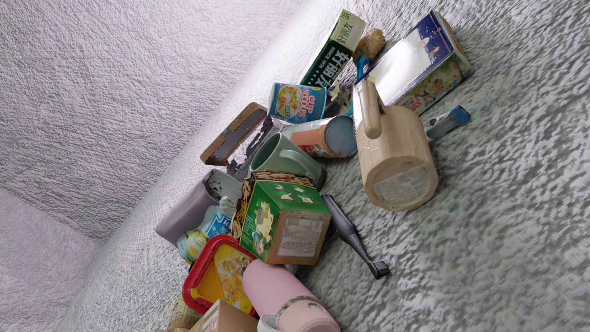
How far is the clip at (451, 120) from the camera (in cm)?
50.8
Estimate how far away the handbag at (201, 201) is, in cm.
85.8
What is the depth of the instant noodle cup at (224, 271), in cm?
65.1
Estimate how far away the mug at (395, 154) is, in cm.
48.3
